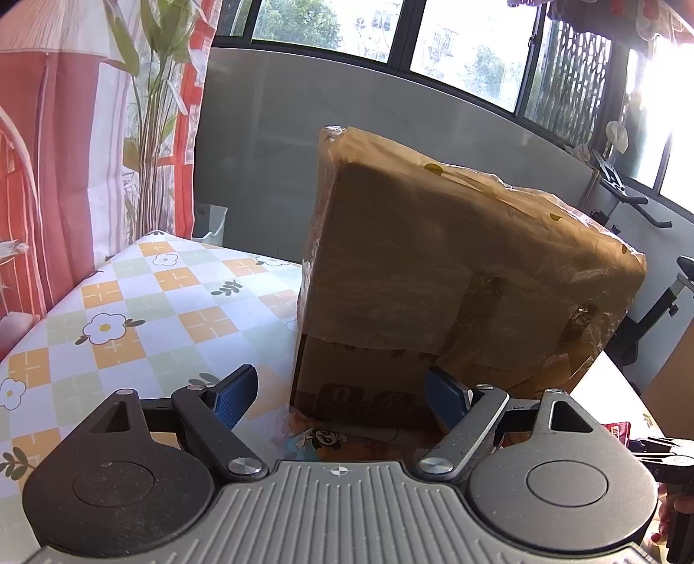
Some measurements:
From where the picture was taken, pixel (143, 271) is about 40.3 cm away.
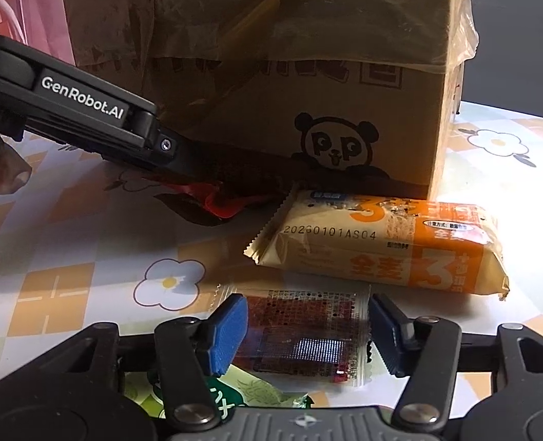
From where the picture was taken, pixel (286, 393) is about 14.0 cm away.
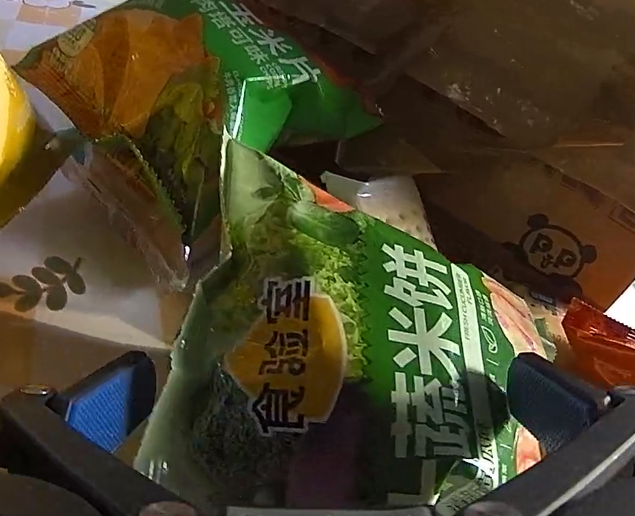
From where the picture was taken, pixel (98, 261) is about 23.5 cm away.
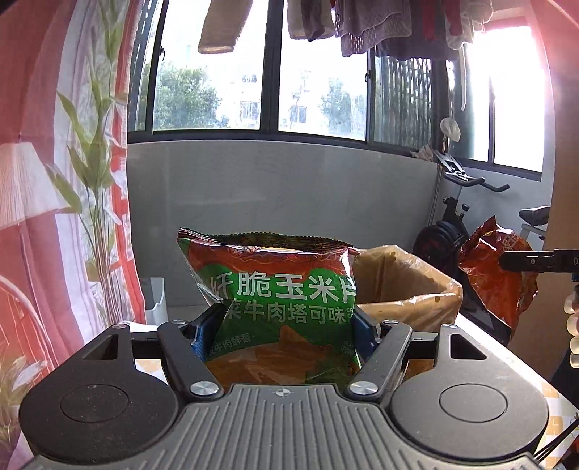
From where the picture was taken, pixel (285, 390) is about 6.1 cm away.
